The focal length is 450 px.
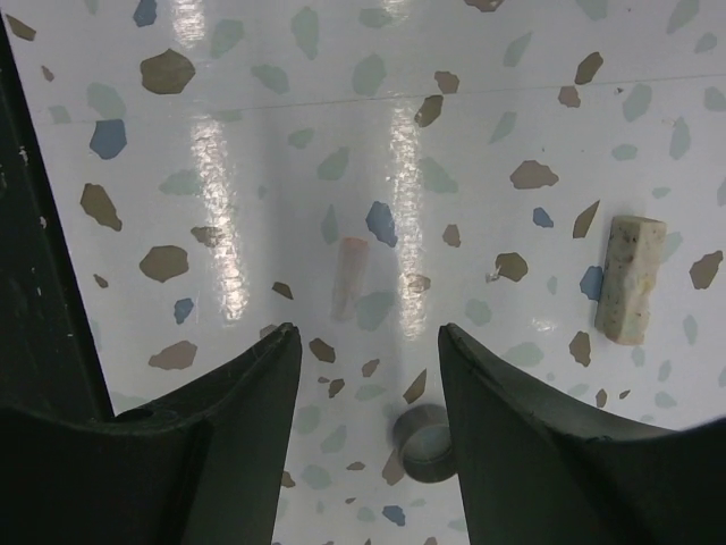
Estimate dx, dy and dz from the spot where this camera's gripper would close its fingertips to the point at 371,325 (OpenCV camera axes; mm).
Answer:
(1, 2, 46)

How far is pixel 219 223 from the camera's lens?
0.176m

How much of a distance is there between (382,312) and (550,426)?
0.132 m

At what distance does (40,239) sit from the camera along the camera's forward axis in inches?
6.58

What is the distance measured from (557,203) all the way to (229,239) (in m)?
0.138

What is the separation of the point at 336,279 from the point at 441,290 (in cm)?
4.6

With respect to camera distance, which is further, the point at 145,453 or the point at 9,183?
the point at 9,183

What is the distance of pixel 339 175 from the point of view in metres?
0.177

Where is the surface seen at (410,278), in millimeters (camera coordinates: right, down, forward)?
(16, 0, 192)

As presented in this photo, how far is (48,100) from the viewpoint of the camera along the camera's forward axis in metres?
0.157

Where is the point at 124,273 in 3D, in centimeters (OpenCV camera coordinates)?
(-9.9, -0.3, 17.7)

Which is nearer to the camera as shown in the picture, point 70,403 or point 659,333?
point 70,403

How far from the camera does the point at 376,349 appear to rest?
199mm

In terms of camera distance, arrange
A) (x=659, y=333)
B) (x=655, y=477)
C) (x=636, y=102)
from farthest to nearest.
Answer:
(x=659, y=333), (x=636, y=102), (x=655, y=477)

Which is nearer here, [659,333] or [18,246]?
[18,246]

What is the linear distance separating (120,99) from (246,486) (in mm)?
145

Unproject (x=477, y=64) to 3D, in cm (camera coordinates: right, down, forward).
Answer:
(4.1, -8.3, 17.2)

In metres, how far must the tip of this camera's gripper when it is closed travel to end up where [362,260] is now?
0.046

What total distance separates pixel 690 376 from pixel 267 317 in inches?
8.36

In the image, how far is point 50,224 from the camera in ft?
0.549

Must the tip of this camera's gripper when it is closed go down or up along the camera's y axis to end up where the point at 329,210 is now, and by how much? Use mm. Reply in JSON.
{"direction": "up", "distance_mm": 46}

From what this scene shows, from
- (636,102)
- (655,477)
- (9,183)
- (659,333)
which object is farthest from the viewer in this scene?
(659,333)

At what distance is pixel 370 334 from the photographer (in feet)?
0.646

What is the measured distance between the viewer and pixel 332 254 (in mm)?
185

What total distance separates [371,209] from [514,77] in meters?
0.077

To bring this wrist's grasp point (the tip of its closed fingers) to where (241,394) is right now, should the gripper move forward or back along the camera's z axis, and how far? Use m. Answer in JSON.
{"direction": "back", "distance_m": 0.063}

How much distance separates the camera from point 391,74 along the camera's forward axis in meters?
0.169
